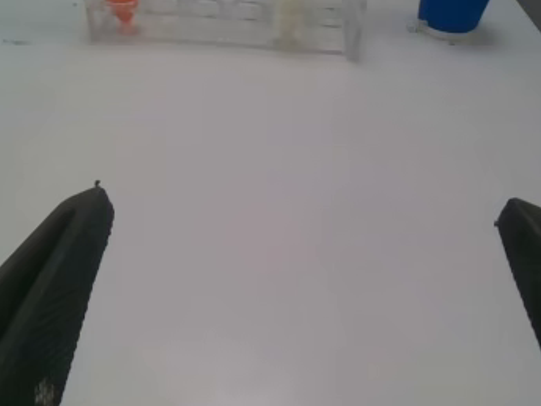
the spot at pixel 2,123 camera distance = 14.2 inches
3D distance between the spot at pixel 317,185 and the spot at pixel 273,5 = 7.7 inches
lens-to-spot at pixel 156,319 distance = 9.9 inches
